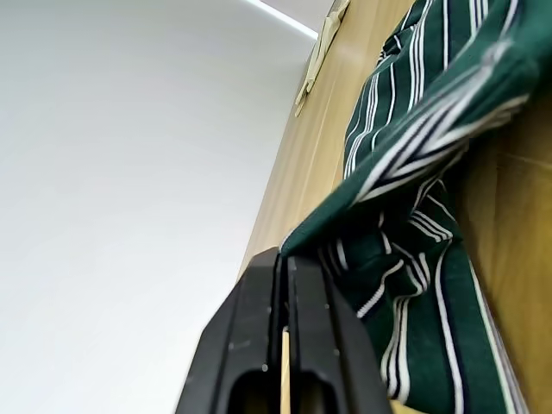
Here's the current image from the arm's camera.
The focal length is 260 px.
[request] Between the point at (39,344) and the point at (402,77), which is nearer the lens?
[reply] point at (402,77)
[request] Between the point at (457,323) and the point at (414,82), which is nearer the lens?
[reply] point at (457,323)
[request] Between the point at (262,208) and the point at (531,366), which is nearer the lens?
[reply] point at (531,366)
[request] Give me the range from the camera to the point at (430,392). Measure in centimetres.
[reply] 6.7
